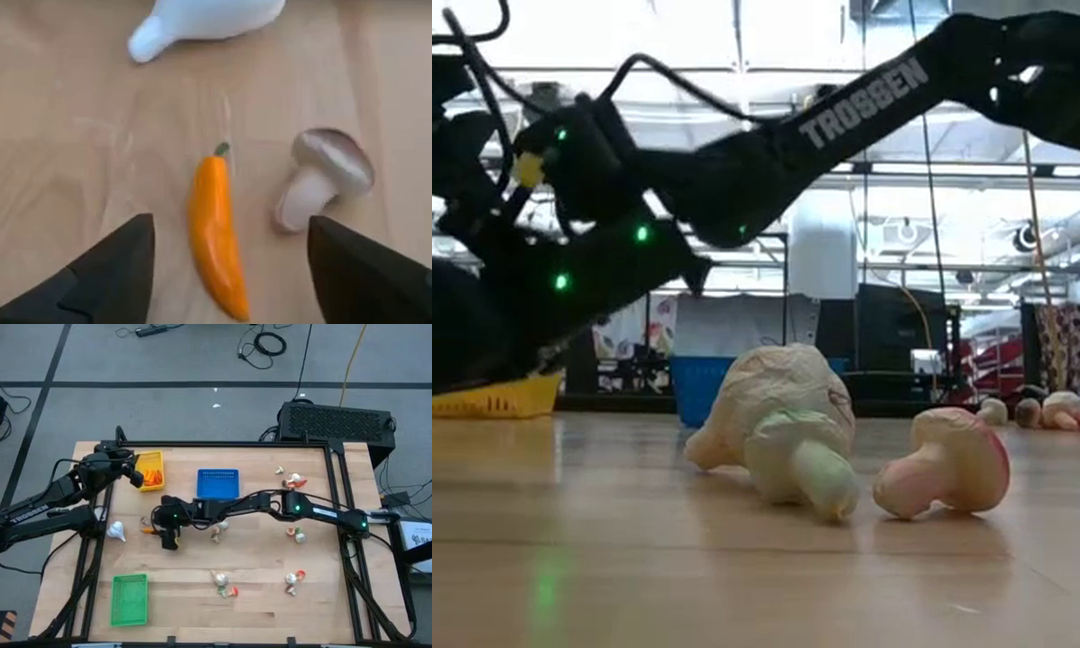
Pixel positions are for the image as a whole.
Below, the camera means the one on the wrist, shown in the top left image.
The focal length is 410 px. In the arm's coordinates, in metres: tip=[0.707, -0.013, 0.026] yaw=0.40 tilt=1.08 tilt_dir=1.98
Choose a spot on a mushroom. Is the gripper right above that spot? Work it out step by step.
Mushroom: at (324, 176)
Where the gripper would land: (231, 261)
Error right in the image ≈ 0.032 m
Error up in the image ≈ 0.027 m
Image right, in the arm's axes = (cos(yaw), sin(yaw)) = (cos(0.40), sin(0.40)) = (0.921, 0.389)
Image up, in the arm's axes = (-sin(yaw), cos(yaw)) = (-0.389, 0.921)
Move = error right × image right + error up × image up = 0.032 × (0.921, 0.389) + 0.027 × (-0.389, 0.921) = (0.019, 0.037) m
New position = tip + move = (0.707, -0.013) + (0.019, 0.037) = (0.726, 0.024) m
Length of the move = √(0.019² + 0.037²) = 0.042 m
Lined up (within 0.02 m)? 0.042 ≥ 0.02, so no
